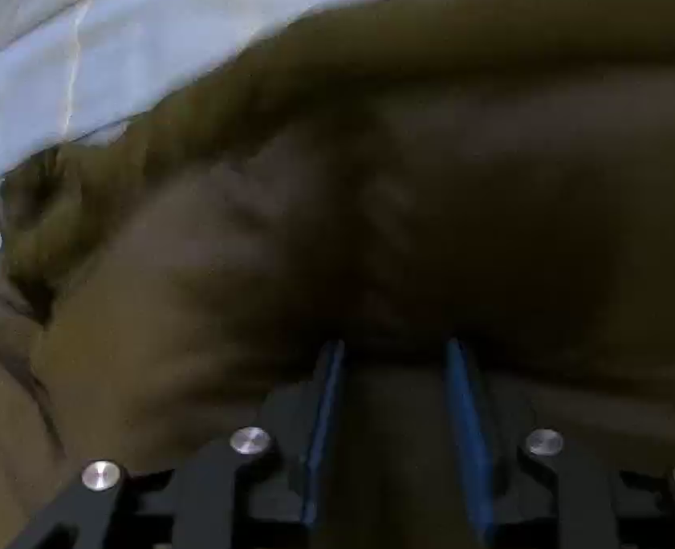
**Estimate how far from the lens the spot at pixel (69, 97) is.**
307 mm

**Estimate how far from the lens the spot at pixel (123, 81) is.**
300 mm

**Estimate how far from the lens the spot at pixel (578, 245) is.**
104 mm

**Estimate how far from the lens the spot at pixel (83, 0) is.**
330 mm

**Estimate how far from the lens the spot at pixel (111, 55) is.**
308 mm

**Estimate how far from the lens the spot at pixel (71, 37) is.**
322 mm

